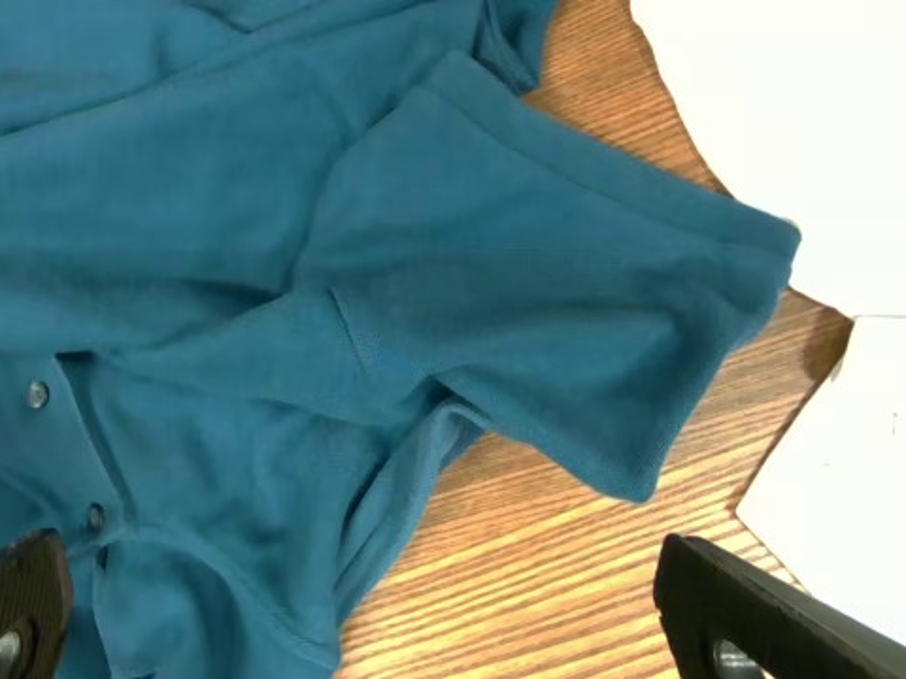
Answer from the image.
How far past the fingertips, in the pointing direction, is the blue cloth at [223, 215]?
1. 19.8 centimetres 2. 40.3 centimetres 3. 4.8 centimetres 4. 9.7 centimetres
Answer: 1
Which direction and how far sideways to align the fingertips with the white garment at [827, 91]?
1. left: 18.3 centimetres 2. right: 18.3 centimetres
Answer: 2
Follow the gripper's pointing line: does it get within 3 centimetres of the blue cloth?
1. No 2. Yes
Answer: 1
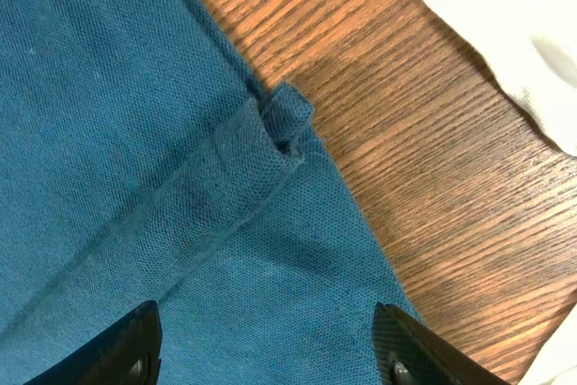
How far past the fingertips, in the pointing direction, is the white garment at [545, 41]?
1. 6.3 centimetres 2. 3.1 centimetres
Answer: 2
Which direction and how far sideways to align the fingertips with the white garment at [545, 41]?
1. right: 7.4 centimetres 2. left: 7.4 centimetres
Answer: 1
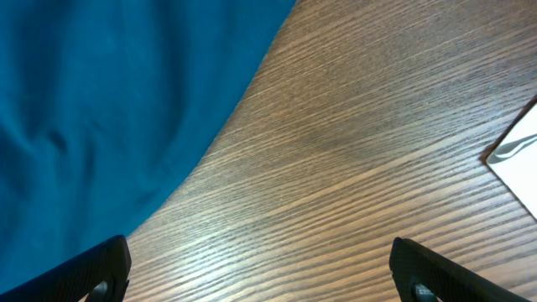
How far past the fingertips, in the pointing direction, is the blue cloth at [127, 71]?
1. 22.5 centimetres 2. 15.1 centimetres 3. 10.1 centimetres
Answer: 3
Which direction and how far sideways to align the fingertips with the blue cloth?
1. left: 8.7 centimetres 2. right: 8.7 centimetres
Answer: 1
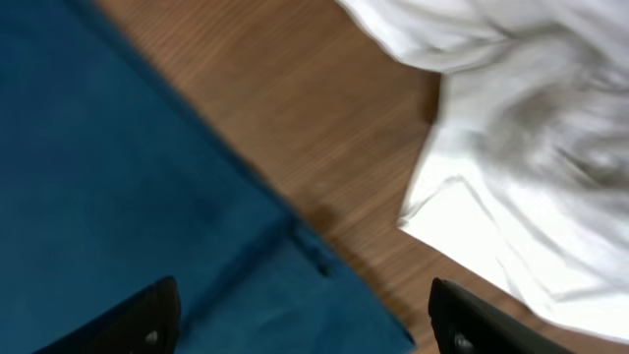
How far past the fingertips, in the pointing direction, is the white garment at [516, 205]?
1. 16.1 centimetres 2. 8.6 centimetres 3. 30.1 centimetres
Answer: 2
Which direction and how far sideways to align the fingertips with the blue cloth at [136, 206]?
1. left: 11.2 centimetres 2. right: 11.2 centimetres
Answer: 1
